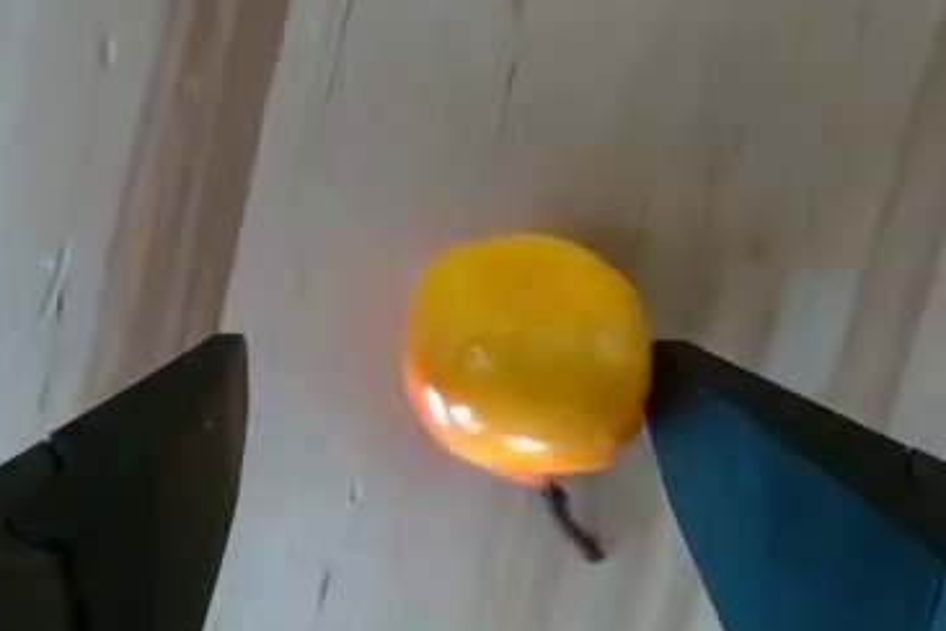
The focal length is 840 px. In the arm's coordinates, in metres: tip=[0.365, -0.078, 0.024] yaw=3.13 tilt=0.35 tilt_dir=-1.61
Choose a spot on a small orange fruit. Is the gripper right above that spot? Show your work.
Small orange fruit: pixel (525, 355)
Going straight down, the gripper lands at: (450, 389)
Offset right in the image ~ 0.008 m
Offset up in the image ~ 0.006 m
Image right, in the arm's axes = (cos(yaw), sin(yaw)) = (cos(3.13), sin(3.13)) = (-1.000, 0.012)
Image up, in the arm's axes = (-sin(yaw), cos(yaw)) = (-0.012, -1.000)
Move = offset right * image right + offset up * image up = 0.008 * (-1.000, 0.012) + 0.006 * (-0.012, -1.000) = (-0.008, -0.006) m
New position = tip + move = (0.365, -0.078) + (-0.008, -0.006) = (0.357, -0.084) m
Distance to move = sqrt((-0.008)**2 + (-0.006)**2) = 0.010 m
Lined up (within 0.02 m)? 0.010 < 0.02, so yes
